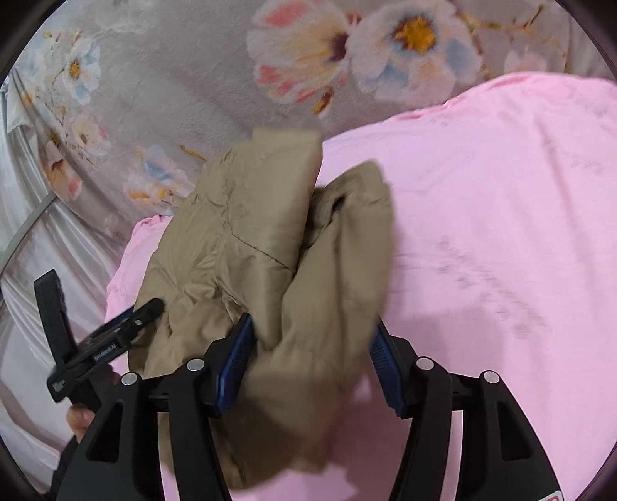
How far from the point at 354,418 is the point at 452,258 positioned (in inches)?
5.58

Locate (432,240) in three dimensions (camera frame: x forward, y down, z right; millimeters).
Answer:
(186, -16, 105)

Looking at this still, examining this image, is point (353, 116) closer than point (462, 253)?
No

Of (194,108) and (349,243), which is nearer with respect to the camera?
(349,243)

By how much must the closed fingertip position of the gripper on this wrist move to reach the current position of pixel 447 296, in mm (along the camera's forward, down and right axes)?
(25, -9, 100)

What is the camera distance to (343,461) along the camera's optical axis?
11.7 cm

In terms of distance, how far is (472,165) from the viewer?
0.660ft

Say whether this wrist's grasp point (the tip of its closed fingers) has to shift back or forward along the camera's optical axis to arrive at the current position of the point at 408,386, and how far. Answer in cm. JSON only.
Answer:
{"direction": "back", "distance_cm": 6.1}

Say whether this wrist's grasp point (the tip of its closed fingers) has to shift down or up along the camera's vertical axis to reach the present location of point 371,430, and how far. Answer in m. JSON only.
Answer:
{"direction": "down", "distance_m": 0.076}

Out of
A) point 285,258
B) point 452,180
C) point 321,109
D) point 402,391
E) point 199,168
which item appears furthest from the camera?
point 199,168

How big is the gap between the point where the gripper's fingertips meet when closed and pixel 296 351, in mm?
31

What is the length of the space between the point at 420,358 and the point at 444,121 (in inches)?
13.42

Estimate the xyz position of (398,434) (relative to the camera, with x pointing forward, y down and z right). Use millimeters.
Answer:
(114, 111, 55)

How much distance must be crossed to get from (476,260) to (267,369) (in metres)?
0.166

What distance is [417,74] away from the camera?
0.264m

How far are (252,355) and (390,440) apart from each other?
0.105 metres

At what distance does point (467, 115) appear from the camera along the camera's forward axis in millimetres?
247

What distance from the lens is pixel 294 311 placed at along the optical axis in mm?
107

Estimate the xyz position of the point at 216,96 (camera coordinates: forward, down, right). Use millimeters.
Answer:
(315, -278, -161)

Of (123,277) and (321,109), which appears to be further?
(123,277)

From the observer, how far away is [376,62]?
260 mm

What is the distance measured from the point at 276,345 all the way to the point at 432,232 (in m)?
0.161

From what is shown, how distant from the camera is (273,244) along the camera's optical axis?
12.0 cm

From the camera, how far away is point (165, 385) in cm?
6.5

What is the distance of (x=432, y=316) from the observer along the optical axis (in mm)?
153

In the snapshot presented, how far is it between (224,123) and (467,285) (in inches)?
17.36

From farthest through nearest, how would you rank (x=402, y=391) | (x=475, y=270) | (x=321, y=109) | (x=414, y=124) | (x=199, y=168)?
(x=199, y=168) > (x=321, y=109) > (x=414, y=124) > (x=475, y=270) > (x=402, y=391)
